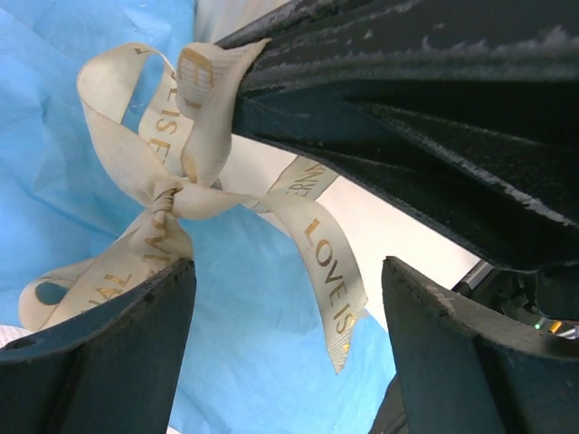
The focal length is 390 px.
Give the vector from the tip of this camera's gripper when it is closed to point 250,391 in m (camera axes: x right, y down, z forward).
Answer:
(-0.020, 0.076, 0.061)

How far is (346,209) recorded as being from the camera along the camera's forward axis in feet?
1.04

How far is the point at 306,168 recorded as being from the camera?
156mm

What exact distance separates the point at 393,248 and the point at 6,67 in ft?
0.93

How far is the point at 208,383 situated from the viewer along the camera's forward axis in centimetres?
20.2

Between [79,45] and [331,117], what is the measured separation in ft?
0.58

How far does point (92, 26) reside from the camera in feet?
0.64

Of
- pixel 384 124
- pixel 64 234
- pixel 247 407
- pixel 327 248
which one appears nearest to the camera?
pixel 384 124

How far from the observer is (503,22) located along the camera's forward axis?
0.04 metres

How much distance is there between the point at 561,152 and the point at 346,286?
3.00 inches

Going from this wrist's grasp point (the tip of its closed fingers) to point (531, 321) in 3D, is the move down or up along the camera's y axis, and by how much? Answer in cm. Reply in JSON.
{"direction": "down", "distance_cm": 8.3}

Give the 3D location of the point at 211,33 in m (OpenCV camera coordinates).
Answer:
(-0.048, -0.114, 0.241)

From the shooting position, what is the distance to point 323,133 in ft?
0.25

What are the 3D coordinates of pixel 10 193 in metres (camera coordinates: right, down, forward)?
(-0.124, -0.010, 0.173)

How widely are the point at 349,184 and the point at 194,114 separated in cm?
24.4

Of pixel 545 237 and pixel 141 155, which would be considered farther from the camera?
pixel 141 155

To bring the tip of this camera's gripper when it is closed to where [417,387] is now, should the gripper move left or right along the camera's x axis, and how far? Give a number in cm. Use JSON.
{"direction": "right", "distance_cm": 3.6}

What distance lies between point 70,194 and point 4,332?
0.09 metres

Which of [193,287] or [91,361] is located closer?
[91,361]

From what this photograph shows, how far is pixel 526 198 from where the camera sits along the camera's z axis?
0.06m

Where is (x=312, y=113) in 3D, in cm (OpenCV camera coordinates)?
(0.4, -1.9, 7.0)

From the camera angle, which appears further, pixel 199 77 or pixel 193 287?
pixel 193 287

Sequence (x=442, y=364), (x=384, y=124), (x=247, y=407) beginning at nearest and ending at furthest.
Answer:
(x=384, y=124) → (x=442, y=364) → (x=247, y=407)

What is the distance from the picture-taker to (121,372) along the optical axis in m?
0.08

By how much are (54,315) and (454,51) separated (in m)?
0.17

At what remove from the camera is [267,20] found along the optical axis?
0.07 meters

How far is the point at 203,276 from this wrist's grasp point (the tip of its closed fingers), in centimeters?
8.4
